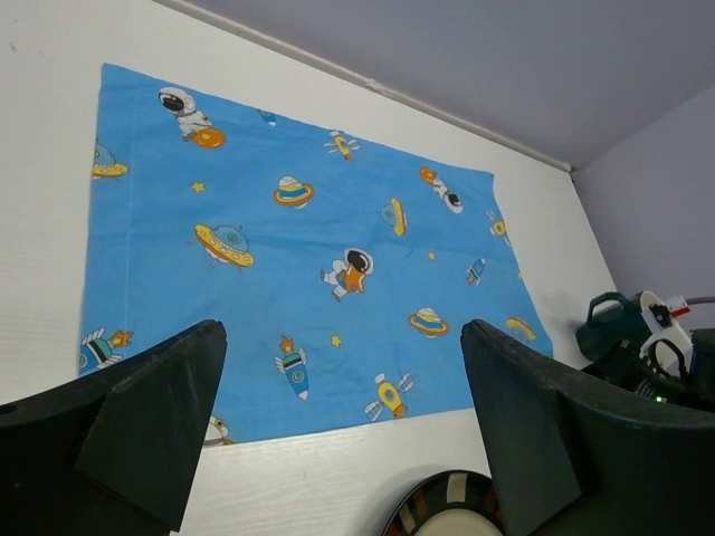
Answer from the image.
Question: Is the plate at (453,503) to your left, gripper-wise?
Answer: no

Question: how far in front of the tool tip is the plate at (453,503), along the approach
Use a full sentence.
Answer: For the fingertips to be even with the plate at (453,503), the arm must advance 0.7 centimeters.

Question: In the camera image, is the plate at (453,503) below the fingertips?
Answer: Yes.

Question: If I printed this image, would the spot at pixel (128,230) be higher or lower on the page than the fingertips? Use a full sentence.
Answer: In the image, the spot at pixel (128,230) appears higher than the fingertips.

